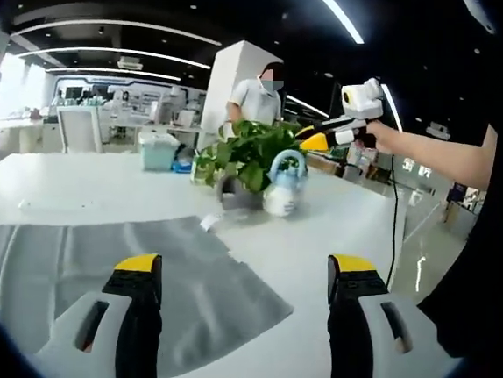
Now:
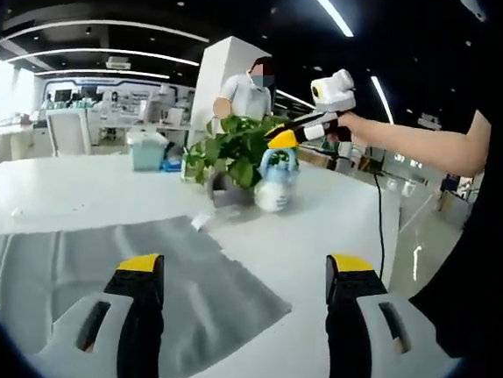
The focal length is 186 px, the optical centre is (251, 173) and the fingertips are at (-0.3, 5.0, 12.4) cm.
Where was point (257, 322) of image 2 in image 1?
[260, 322]
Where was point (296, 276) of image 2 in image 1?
[300, 280]
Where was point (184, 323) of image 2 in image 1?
[188, 321]
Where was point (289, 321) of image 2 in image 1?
[291, 322]
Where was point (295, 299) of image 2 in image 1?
[298, 301]
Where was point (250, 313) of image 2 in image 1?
[254, 313]
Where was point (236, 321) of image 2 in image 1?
[239, 321]
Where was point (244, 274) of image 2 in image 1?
[249, 276]
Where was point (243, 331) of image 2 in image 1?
[246, 331]
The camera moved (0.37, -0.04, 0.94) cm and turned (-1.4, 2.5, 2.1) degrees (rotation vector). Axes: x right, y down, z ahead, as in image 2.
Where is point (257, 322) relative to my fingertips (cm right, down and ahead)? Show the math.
Same point in image 1: (260, 322)
Lens distortion: too large to triangulate
Estimated depth: about 20.4 cm
Right of the camera: about 0.8 cm
Down from the camera: about 21.4 cm
From the fingertips = (right, down, depth) - fingertips = (0.8, 21.4, 20.4) - (-0.3, 5.0, 12.4) = (1.1, 16.4, 8.0) cm
Would the fingertips close on that exact spot? no
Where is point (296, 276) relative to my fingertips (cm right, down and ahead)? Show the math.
Same point in image 1: (300, 280)
Lens distortion: too large to triangulate
Estimated depth: about 31.1 cm
Right of the camera: about 8.7 cm
Down from the camera: about 19.9 cm
From the fingertips = (right, down, depth) - fingertips = (8.7, 19.9, 31.1) - (-0.3, 5.0, 12.4) = (9.0, 14.9, 18.7) cm
Would the fingertips close on that exact spot? no
